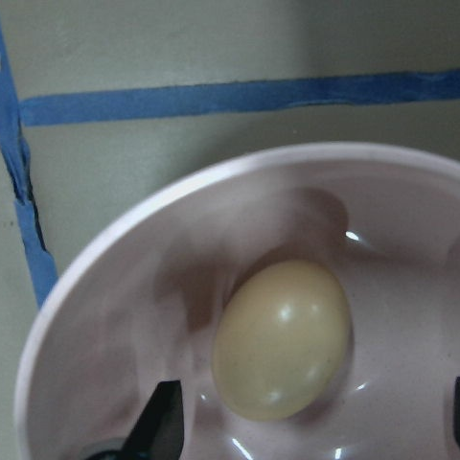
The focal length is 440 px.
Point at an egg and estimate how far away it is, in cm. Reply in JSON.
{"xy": [281, 340], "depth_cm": 13.5}
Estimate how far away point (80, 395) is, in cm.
12.1
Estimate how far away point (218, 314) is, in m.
0.164
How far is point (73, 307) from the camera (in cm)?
10.2
